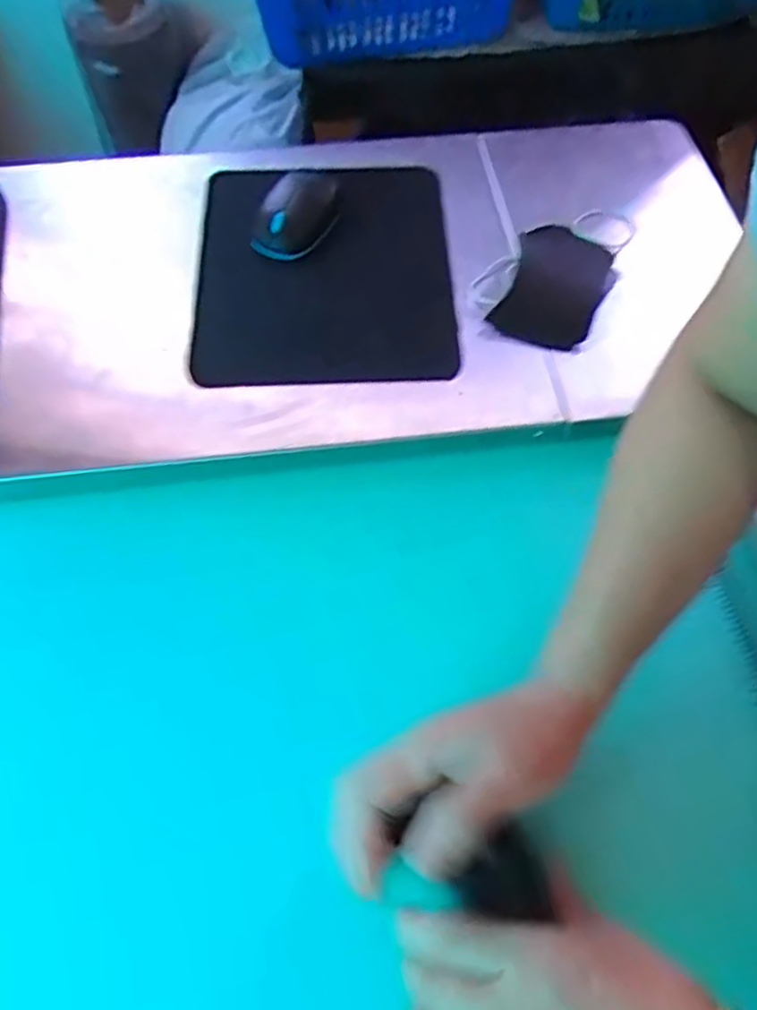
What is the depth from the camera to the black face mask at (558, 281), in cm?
55.6
